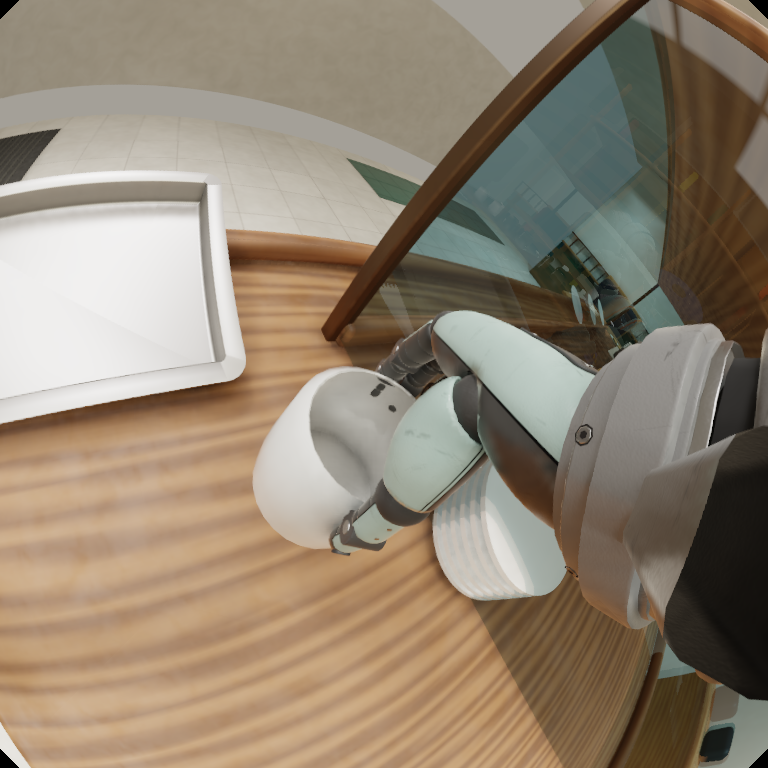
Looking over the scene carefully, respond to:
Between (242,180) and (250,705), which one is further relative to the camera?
(242,180)

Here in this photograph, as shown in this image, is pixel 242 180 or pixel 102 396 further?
pixel 242 180

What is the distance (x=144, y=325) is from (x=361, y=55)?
7248mm

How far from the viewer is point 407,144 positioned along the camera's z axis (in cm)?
648.2

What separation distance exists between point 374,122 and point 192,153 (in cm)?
528.9

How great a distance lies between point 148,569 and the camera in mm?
218

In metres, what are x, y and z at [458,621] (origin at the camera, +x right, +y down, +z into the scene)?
(0.108, 0.343, 0.364)

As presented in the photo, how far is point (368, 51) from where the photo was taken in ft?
12.45

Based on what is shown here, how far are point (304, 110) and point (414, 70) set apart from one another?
257.6 centimetres

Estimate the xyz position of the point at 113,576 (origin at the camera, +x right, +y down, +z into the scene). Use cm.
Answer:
(-26.6, 18.9, 19.1)

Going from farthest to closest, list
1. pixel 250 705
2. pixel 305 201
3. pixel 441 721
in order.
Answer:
pixel 305 201
pixel 441 721
pixel 250 705

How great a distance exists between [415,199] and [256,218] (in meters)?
2.33

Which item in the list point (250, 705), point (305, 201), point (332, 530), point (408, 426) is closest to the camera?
point (408, 426)

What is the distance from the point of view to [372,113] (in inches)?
208.99

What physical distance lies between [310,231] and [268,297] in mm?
2258

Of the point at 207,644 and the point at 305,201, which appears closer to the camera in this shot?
the point at 207,644

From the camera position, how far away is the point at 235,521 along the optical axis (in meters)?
0.30

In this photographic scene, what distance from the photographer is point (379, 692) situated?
257mm

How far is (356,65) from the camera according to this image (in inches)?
159.12

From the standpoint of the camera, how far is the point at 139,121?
1.99 metres

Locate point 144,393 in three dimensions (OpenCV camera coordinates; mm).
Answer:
(-249, 10, 268)

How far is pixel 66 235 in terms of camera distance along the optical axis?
0.25 m

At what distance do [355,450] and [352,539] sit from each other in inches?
5.21
